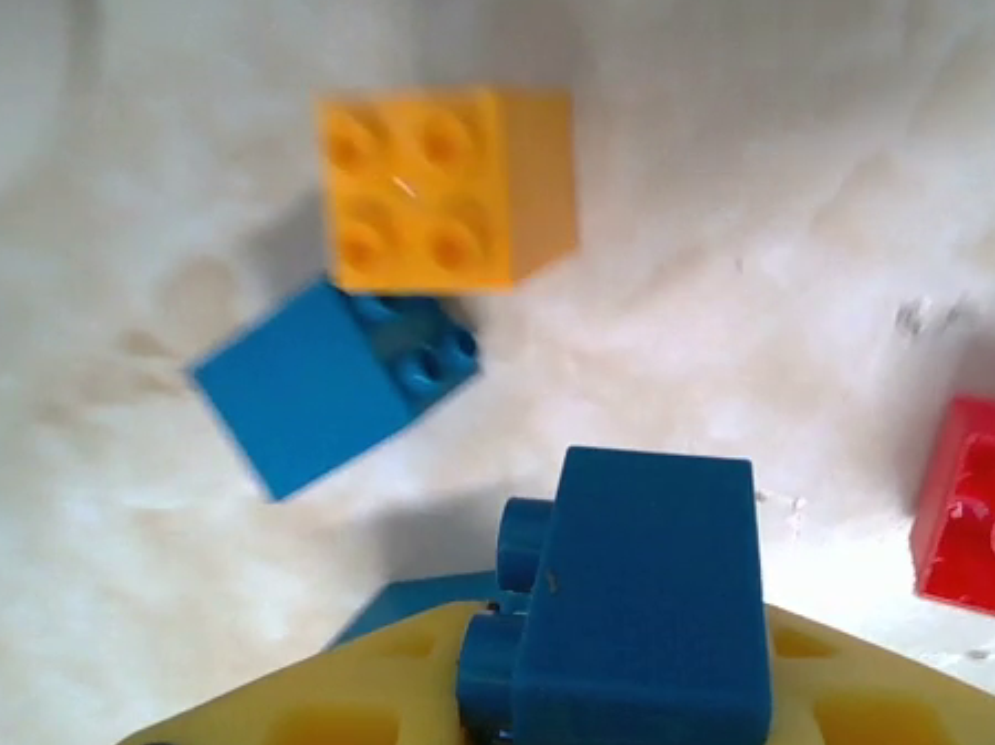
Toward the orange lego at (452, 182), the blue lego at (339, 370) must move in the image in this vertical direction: up.
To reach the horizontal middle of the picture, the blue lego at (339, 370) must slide right.
